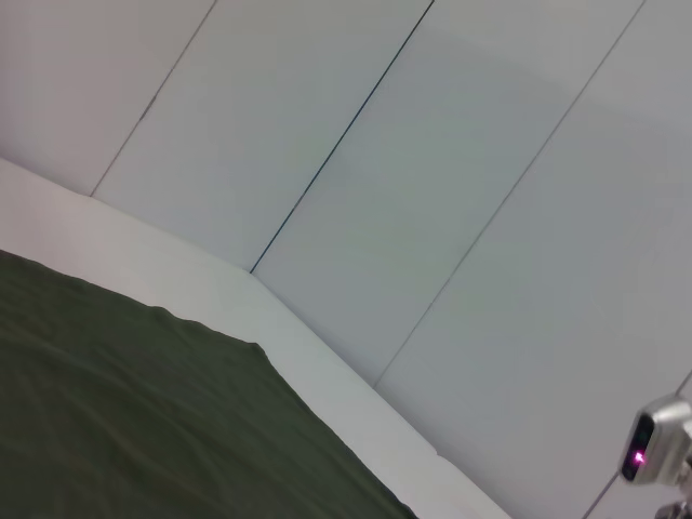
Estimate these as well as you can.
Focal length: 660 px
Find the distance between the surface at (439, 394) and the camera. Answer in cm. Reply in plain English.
In camera coordinates, the surface at (439, 394) has a depth of 106.4 cm.
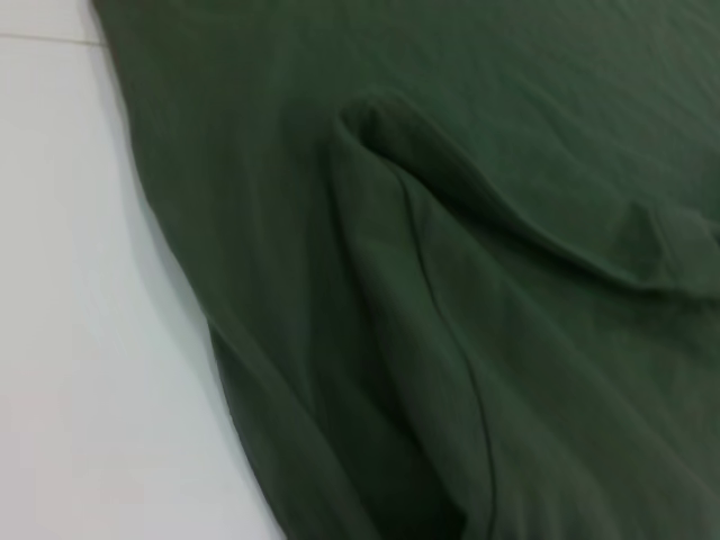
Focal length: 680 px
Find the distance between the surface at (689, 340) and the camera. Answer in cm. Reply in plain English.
In camera coordinates, the surface at (689, 340) has a depth of 30.3 cm.
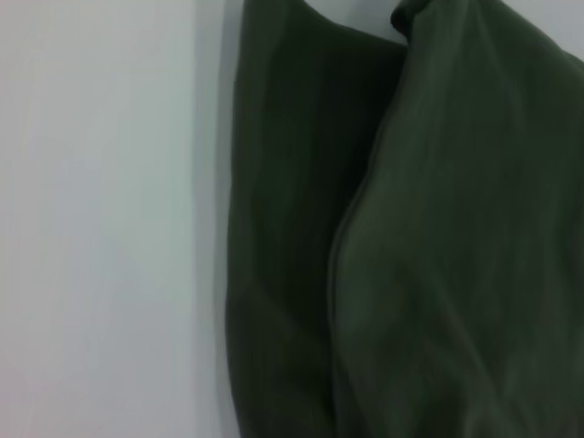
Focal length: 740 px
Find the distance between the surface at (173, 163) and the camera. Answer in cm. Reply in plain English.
In camera coordinates, the surface at (173, 163) has a depth of 21.1 cm.
